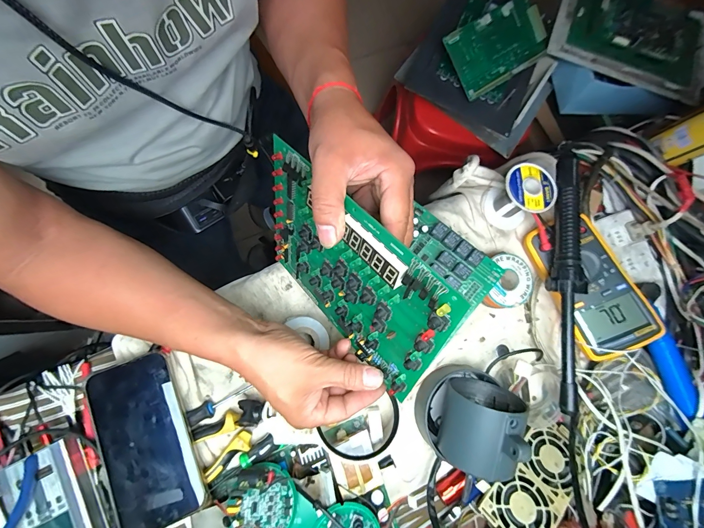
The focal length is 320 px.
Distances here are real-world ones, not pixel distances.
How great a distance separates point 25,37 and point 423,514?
1.804 ft

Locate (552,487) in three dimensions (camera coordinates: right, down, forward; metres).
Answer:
(0.220, 0.245, 0.351)

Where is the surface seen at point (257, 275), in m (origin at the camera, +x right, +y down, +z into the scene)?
(-0.122, 0.015, 0.411)

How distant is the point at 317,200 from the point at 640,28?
791 mm

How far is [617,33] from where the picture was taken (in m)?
0.602

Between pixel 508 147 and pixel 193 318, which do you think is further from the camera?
pixel 508 147

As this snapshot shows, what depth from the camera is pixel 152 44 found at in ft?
0.780

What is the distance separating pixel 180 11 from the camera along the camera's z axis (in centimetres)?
23.7

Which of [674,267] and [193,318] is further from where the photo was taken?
[674,267]

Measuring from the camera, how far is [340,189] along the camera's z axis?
23.0 centimetres

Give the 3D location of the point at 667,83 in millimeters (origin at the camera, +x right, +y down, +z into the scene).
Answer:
(600, -342, 606)

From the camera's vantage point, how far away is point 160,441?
323mm

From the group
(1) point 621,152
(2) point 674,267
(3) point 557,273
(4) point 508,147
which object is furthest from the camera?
(4) point 508,147

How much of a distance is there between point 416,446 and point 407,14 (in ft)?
4.724

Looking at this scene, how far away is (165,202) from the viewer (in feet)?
1.324

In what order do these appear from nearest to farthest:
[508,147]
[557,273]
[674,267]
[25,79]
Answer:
1. [25,79]
2. [557,273]
3. [674,267]
4. [508,147]

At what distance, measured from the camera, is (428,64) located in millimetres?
628

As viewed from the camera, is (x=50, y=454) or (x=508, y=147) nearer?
(x=50, y=454)

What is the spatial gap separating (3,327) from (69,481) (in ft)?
1.981

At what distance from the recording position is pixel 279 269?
0.408 m

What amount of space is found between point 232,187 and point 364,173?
30.1 cm

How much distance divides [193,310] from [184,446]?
0.484 ft

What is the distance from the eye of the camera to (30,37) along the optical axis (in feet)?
0.620
